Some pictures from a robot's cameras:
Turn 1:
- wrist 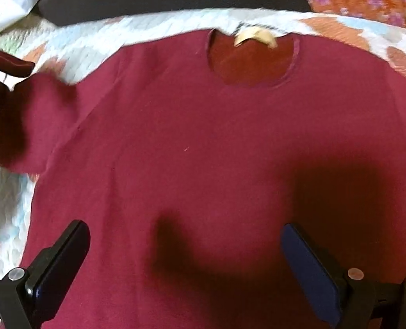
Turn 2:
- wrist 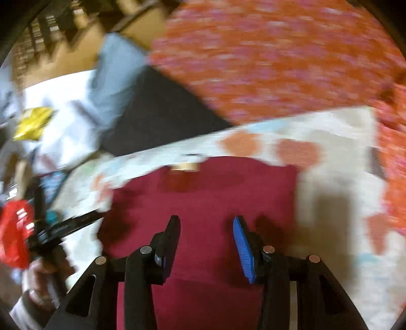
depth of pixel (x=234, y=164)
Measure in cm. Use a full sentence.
The camera sees pixel (x=234, y=164) at a depth of 26.1 cm.

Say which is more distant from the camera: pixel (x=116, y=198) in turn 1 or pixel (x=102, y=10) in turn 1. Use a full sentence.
Comparing how far pixel (x=116, y=198) in turn 1 and pixel (x=102, y=10) in turn 1 are from the camera, the farther is pixel (x=102, y=10) in turn 1.

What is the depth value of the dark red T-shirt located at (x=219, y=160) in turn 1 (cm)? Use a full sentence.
The camera is separated from the dark red T-shirt located at (x=219, y=160) in turn 1 by 17.5 cm.

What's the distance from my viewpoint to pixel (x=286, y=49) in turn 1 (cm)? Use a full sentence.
Pixel (x=286, y=49) in turn 1 sits 22.6 cm from the camera.

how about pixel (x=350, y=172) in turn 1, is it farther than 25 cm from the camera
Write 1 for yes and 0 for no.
0

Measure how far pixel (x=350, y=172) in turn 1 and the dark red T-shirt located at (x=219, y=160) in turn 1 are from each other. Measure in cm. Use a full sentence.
The Euclidean distance from pixel (x=350, y=172) in turn 1 to the dark red T-shirt located at (x=219, y=160) in turn 1 measures 9.9 cm.

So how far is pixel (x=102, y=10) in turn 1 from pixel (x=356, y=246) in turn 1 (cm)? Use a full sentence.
Pixel (x=102, y=10) in turn 1 and pixel (x=356, y=246) in turn 1 sit about 56.8 cm from each other.

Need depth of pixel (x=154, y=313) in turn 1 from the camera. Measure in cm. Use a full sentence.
The depth of pixel (x=154, y=313) in turn 1 is 12.8 cm.

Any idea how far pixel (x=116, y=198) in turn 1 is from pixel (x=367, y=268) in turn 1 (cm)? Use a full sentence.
Pixel (x=116, y=198) in turn 1 and pixel (x=367, y=268) in turn 1 are 18.5 cm apart.

